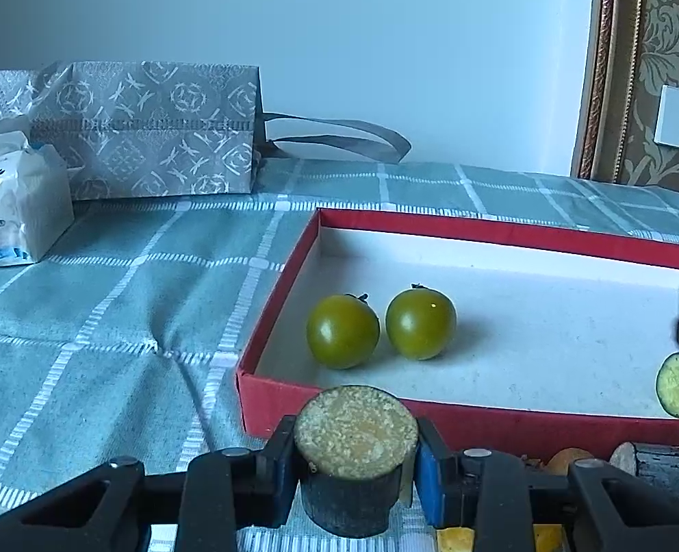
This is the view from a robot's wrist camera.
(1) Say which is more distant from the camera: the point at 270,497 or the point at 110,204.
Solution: the point at 110,204
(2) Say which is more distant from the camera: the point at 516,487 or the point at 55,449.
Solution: the point at 55,449
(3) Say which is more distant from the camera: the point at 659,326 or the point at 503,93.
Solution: the point at 503,93
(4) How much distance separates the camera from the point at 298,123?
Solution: 527 millimetres
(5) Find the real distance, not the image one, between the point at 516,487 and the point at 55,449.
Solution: 191 millimetres
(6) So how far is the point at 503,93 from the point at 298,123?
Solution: 340 millimetres
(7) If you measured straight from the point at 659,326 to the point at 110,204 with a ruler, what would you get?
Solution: 456 millimetres
